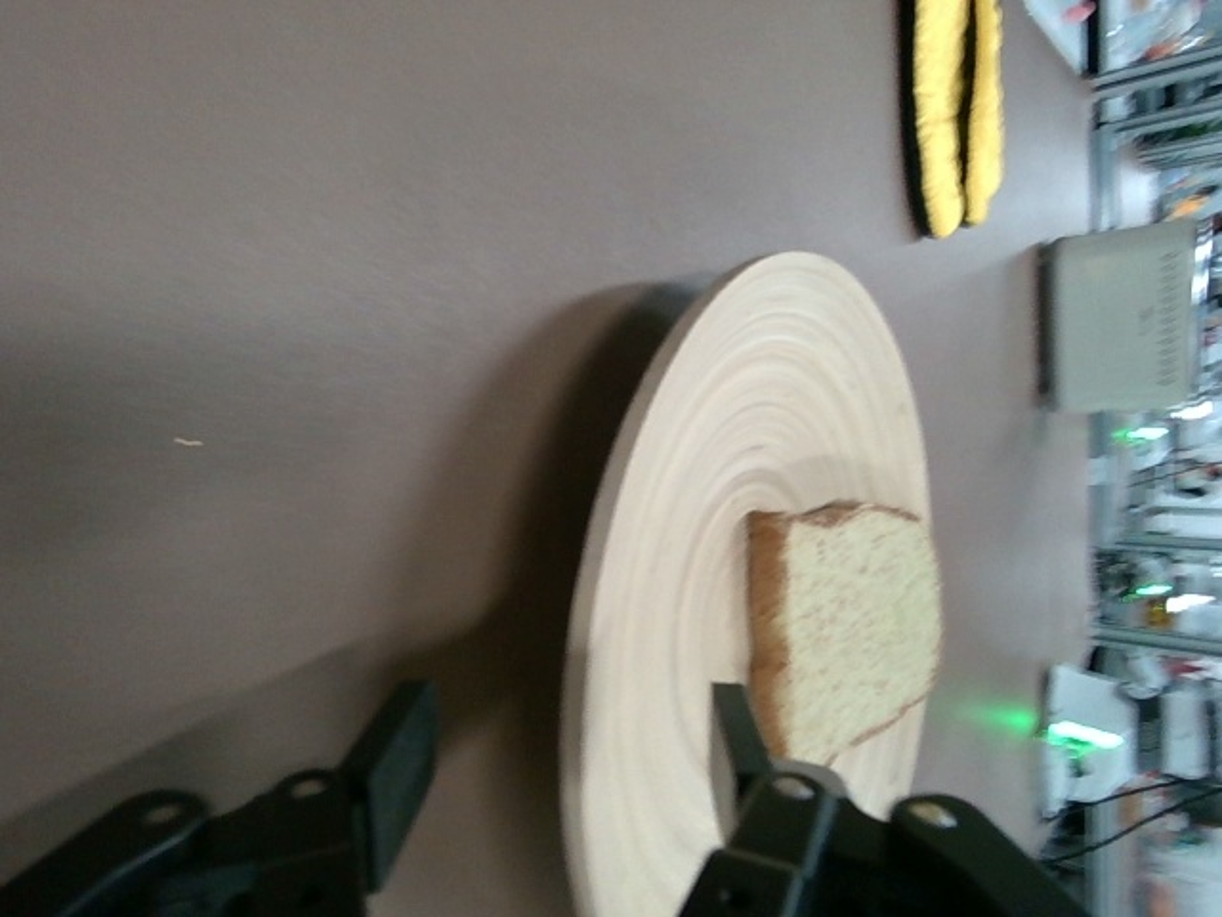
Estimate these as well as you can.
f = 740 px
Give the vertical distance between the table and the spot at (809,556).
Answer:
1.3in
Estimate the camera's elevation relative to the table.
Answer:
6.3in
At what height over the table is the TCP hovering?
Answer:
2.1in
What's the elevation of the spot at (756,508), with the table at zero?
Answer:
0.6in
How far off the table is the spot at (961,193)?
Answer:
0.7in
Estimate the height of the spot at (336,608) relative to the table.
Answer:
0.0in
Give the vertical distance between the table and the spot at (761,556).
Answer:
0.8in
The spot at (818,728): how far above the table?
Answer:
1.4in
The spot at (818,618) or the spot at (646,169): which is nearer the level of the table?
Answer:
The spot at (646,169)
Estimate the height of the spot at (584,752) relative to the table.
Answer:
1.6in
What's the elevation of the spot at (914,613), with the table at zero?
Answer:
2.0in
